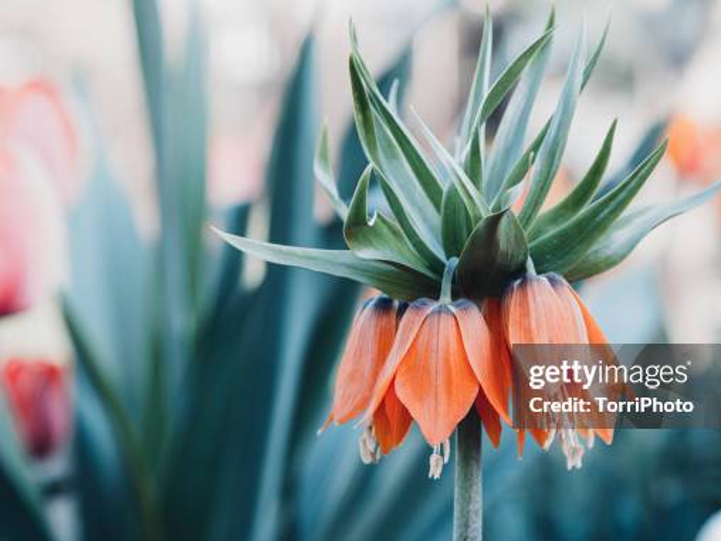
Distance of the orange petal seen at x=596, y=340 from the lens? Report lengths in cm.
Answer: 51.7 cm
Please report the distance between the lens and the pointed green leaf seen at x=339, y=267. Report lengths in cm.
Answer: 48.1 cm
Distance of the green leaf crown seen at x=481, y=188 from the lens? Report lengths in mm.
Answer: 501 mm
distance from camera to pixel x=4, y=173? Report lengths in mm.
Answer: 747 mm
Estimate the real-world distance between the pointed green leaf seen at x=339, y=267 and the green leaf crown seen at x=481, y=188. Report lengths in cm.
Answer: 6.2 cm
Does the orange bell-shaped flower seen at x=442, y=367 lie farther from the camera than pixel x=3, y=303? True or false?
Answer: false
